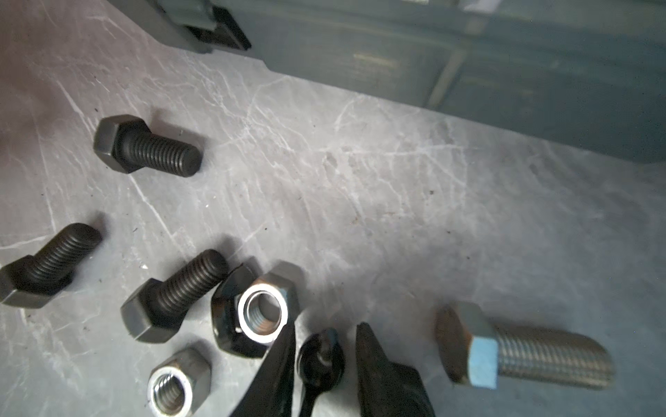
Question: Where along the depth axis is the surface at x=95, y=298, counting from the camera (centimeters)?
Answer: 12.9 centimeters

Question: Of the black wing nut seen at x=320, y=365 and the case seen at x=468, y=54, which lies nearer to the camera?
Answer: the case

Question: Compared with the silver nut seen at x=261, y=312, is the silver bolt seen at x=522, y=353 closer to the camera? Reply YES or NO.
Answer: YES

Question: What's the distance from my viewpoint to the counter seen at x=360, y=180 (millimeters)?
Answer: 107 millimeters

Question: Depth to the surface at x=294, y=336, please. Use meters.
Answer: 0.090 meters

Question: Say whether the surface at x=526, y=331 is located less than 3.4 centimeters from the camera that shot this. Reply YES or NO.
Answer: NO

